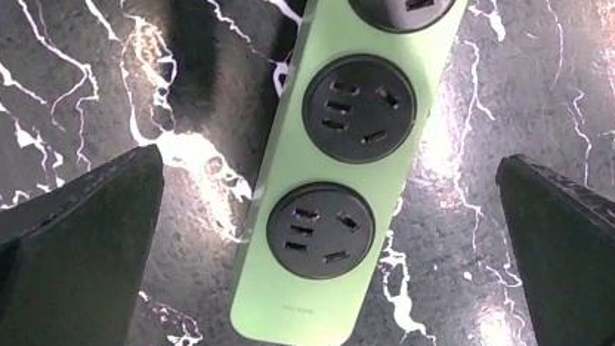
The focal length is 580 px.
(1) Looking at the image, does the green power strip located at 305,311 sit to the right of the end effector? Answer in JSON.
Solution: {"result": false}
